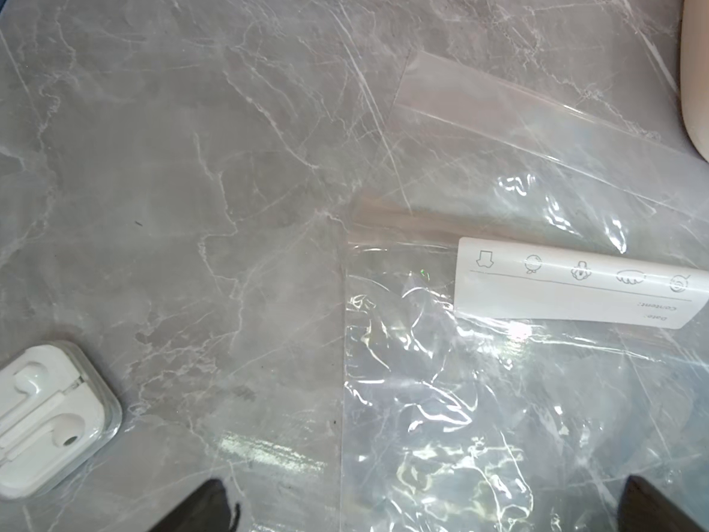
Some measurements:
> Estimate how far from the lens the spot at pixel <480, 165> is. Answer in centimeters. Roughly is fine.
Somewhere near 26 centimeters.
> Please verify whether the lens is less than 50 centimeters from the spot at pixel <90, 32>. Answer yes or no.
yes
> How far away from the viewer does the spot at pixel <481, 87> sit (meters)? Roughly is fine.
About 0.27 meters from the camera.
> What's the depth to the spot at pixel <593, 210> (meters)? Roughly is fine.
I'd say 0.25 meters.
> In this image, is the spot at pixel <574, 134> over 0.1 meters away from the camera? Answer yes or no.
yes
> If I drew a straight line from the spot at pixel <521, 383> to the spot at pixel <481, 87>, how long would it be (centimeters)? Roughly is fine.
19 centimeters
